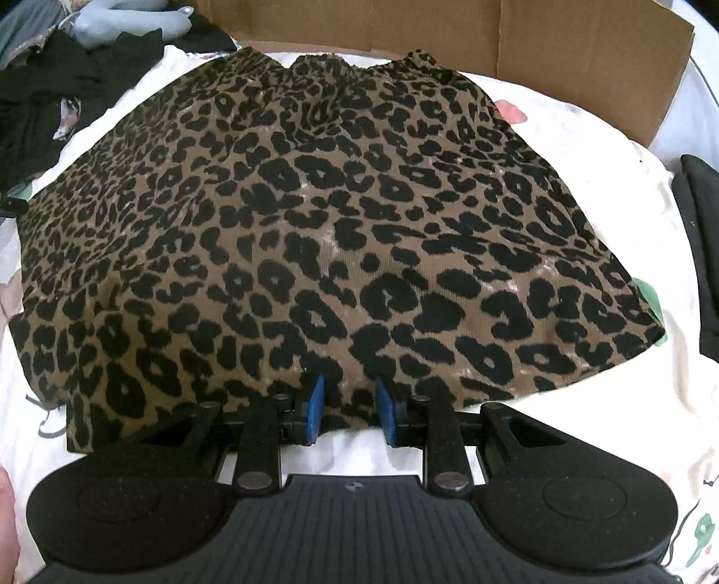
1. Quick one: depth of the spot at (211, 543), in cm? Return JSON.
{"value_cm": 3.9}
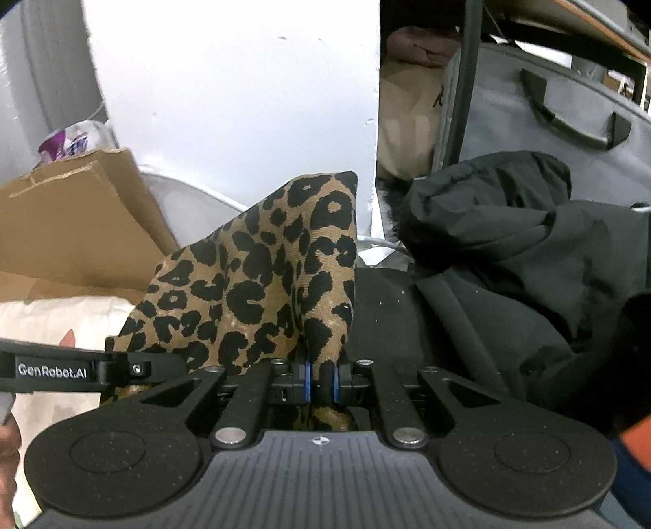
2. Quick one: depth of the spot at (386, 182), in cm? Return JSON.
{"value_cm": 47.4}
